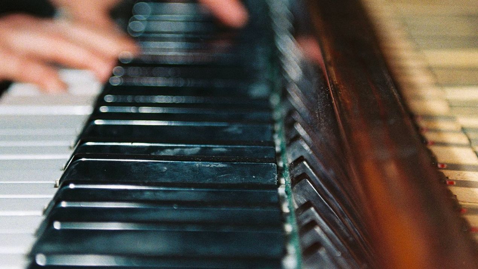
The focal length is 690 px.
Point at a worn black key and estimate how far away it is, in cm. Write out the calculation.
Location: (157, 240)
Endpoints: (39, 239), (282, 242)
Span in pixels = sqrt((282 - 39)^2 + (242 - 239)^2) = 243 px
Actual span: about 9.3 cm
Distance from the camera = focal length * actual span / span in pixels = 690 * 9.3 / 243 = 26.4 cm
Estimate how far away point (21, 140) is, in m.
0.330
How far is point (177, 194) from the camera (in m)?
0.283
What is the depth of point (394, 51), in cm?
37.3
